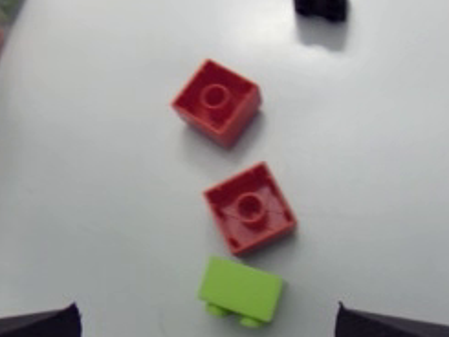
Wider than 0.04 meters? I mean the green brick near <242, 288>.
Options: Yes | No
No

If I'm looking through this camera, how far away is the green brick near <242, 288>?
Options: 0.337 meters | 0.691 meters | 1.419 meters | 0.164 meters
0.164 meters

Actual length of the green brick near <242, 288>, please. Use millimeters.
30 millimeters

